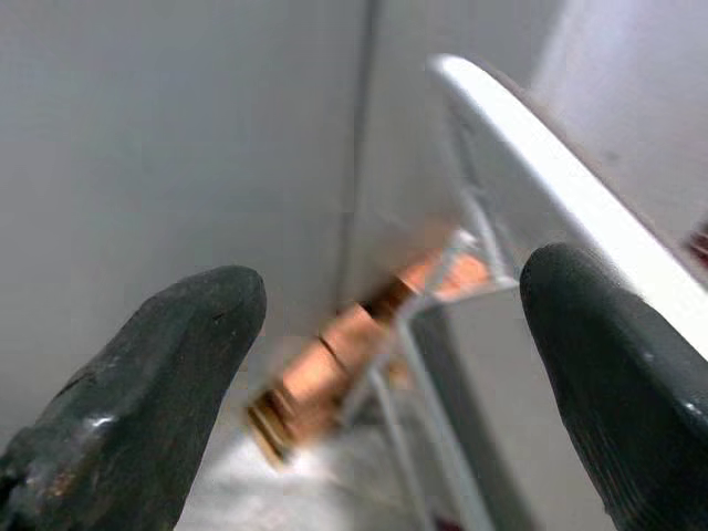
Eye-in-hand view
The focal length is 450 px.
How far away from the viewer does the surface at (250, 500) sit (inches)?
30.0 in
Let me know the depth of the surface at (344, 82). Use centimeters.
42.6 cm
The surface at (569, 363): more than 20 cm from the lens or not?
no
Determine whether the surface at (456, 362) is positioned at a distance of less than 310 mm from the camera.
no
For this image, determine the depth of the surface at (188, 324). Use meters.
0.070 m
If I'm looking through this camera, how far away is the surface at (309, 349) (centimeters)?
74.9 cm
